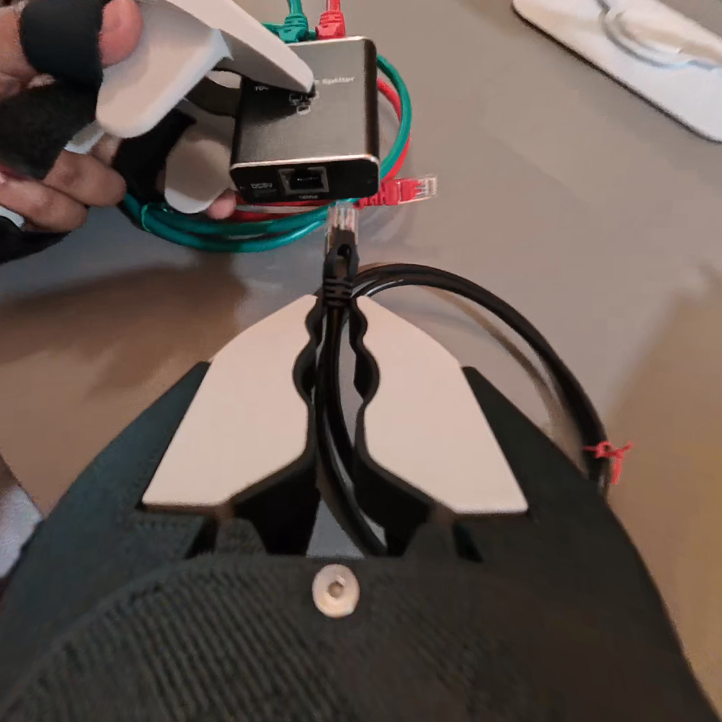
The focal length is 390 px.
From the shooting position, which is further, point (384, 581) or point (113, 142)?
point (113, 142)

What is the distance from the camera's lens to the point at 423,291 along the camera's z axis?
8.20 inches

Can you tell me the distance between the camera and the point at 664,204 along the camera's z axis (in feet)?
0.906

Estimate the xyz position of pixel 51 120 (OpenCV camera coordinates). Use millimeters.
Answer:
(-100, -78, 110)

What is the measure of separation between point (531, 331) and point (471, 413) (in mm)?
132

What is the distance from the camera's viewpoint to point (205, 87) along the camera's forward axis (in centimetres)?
15.8

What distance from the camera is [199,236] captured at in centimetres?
18.1

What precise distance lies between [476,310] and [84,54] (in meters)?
0.194

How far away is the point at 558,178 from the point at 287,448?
0.278 metres

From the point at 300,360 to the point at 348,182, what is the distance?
0.073 m

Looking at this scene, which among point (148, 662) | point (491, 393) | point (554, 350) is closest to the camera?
point (148, 662)

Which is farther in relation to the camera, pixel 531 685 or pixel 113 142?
pixel 113 142

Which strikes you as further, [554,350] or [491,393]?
[554,350]

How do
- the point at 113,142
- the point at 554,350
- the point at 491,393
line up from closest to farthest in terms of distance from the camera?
the point at 491,393
the point at 113,142
the point at 554,350

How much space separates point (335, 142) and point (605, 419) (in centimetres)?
18.5

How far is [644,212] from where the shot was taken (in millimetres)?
269

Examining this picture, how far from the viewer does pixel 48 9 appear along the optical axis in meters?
0.101

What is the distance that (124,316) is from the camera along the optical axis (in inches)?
6.59

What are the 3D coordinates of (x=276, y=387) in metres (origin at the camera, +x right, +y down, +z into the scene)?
(-0.020, 0.005, 0.089)

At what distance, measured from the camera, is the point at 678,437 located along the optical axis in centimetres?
21.2

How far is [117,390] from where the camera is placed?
6.20 inches

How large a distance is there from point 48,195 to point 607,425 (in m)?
0.268

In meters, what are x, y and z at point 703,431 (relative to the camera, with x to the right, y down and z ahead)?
(0.175, 0.034, 0.216)
